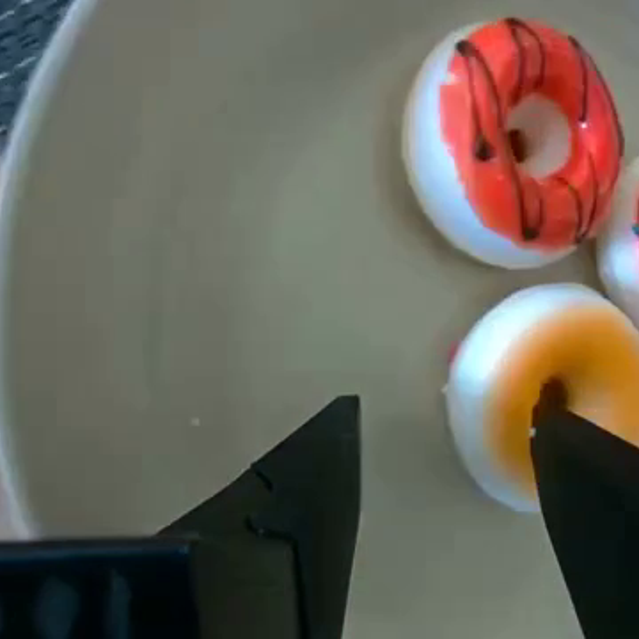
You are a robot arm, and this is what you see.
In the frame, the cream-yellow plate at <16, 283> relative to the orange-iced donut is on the left.
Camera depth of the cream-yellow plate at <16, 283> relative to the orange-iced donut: closer.
